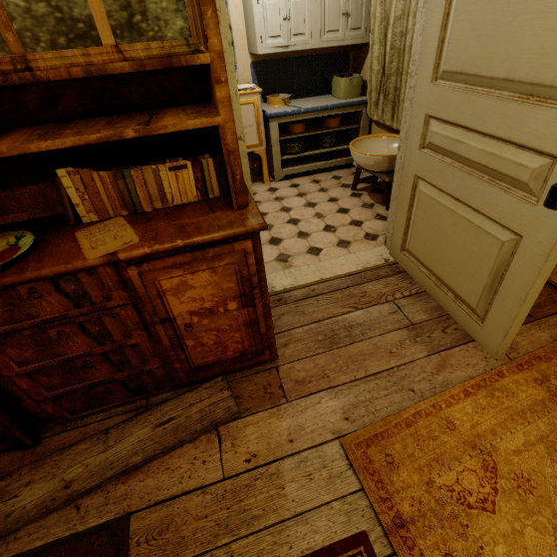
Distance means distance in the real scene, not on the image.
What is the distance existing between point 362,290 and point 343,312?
272mm

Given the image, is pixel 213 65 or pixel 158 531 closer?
pixel 213 65

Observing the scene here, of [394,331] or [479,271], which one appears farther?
[394,331]

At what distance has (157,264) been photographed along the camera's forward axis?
4.39 feet

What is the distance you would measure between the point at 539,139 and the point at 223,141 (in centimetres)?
128

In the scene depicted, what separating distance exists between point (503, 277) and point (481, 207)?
376mm

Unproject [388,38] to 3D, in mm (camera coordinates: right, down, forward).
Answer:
(1062, -2323, 2980)

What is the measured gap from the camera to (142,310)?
4.84 ft

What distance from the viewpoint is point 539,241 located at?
4.45 feet

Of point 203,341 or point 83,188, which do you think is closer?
point 83,188

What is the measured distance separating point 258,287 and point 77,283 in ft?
2.49

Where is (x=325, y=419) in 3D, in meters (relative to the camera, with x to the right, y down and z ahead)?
(0.24, 0.72, 1.65)

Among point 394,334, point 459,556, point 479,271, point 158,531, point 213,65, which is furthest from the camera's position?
point 394,334

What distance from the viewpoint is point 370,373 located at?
183 centimetres

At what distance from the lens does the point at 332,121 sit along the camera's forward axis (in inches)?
153

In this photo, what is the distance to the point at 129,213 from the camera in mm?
1511

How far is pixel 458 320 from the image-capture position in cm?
199

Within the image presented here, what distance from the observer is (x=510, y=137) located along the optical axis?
1.36 meters

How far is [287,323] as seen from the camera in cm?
218

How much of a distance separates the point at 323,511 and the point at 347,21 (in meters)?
4.24

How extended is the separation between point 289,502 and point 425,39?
2401 mm

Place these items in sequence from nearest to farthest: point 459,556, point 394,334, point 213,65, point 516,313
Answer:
point 213,65
point 459,556
point 516,313
point 394,334

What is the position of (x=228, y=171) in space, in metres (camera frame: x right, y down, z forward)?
(-0.21, -0.45, 1.34)
